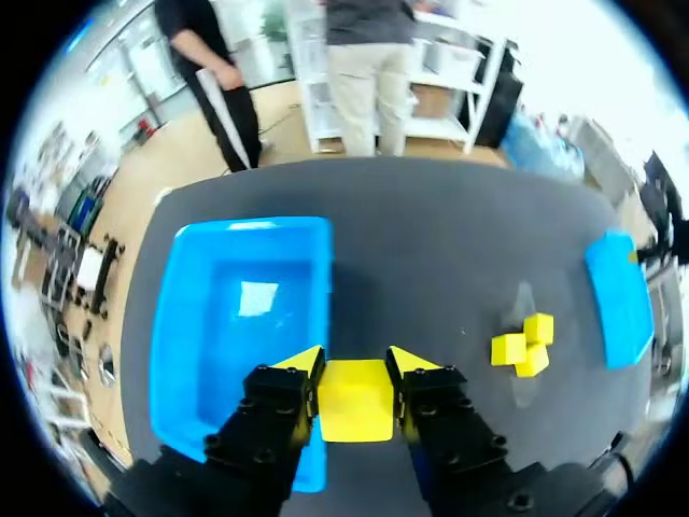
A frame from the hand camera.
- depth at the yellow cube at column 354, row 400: 0.09 metres.
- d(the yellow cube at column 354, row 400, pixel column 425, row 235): 0.22 metres.
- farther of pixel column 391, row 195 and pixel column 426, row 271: Pixel column 391, row 195.
